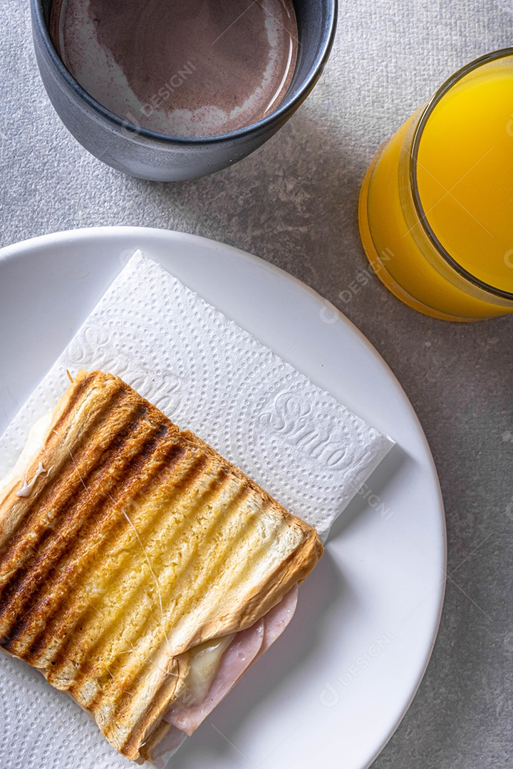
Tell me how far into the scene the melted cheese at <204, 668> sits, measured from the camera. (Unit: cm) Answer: 39.7
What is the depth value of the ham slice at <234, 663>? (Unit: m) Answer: 0.401
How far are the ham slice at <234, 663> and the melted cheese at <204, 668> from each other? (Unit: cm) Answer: 1.2
